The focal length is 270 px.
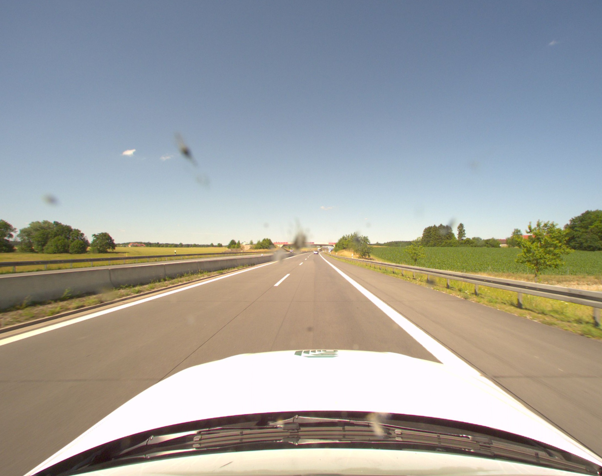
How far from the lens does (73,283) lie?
28.7ft

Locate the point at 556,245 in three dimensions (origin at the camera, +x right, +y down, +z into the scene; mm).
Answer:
(16783, 497, 16677)

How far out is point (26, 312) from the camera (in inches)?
258

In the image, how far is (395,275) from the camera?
52.9 ft

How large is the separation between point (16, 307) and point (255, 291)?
20.4ft

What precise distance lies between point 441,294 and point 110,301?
10724mm

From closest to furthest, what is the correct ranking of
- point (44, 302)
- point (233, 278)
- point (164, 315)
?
point (164, 315), point (44, 302), point (233, 278)

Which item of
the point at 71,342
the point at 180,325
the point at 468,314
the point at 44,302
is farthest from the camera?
the point at 44,302

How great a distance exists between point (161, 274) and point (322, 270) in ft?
38.4

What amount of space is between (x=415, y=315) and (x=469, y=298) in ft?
12.1

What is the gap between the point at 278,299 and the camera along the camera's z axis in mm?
8254

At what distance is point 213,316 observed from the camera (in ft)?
20.7

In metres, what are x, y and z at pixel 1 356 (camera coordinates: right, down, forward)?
(-4.42, 1.74, 4.07)

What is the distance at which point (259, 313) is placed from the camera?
6.43 meters

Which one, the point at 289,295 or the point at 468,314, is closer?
the point at 468,314

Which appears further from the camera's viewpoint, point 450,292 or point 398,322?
point 450,292

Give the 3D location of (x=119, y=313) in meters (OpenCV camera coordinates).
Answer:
(-4.51, 1.88, 6.76)

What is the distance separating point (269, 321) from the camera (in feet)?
18.8

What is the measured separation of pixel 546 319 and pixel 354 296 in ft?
15.6

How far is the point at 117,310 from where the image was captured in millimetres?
7165

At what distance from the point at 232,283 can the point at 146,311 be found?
580 cm

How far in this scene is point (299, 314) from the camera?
6299 millimetres

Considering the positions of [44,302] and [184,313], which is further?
[44,302]
